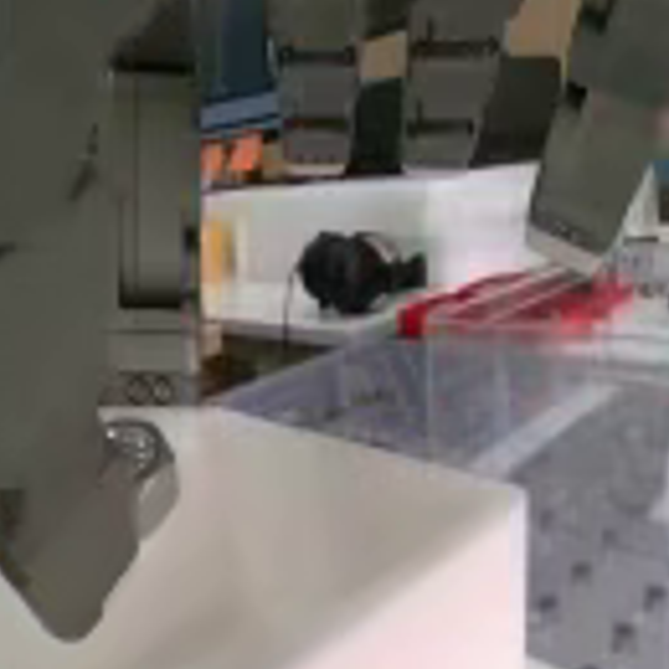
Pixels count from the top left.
Measured from the camera, the farther of the spot at 373,625 and the spot at 373,192 is the spot at 373,192.
Measured from the camera, the farther of the spot at 661,558 and the spot at 501,131 is the spot at 501,131.
Measured from the camera, the farther of the spot at 599,342 and the spot at 578,656 is the spot at 599,342.
The spot at 553,419 appears at a camera distance of 11.4 inches.
